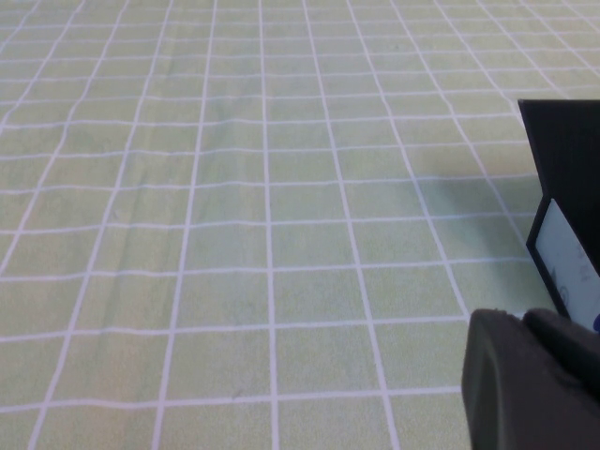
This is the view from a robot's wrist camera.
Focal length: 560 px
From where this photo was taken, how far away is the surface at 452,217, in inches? Approximately 13.8 inches.
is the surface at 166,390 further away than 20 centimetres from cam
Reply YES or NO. YES.
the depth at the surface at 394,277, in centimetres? About 31.0 centimetres from the camera.
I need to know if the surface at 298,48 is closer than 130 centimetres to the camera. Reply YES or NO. YES.
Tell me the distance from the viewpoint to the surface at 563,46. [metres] Depth: 0.553 metres.
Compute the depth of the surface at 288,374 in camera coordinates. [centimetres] Depth: 26.1 centimetres.
